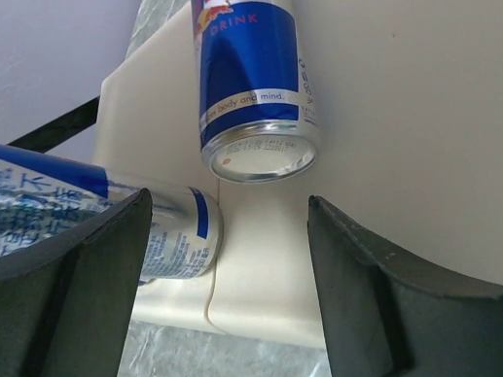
L/R of the can located at column 259, row 129 w.r.t. gripper ... right
the can located at column 259, row 129 depth along approach from the jaw tips ... 19 millimetres
